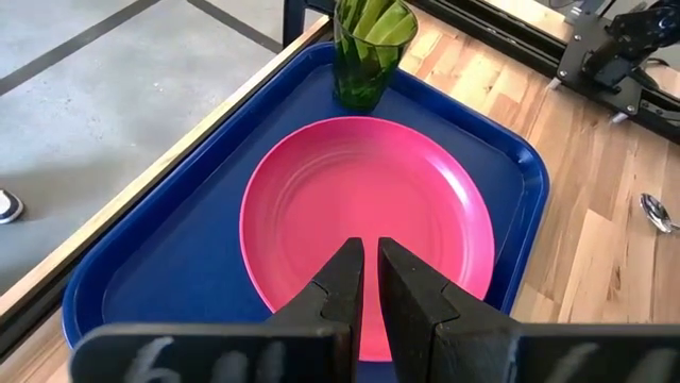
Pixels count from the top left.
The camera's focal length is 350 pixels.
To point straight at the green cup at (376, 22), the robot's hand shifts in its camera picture up.
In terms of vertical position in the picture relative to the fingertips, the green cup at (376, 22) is further up.
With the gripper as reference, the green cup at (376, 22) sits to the right.
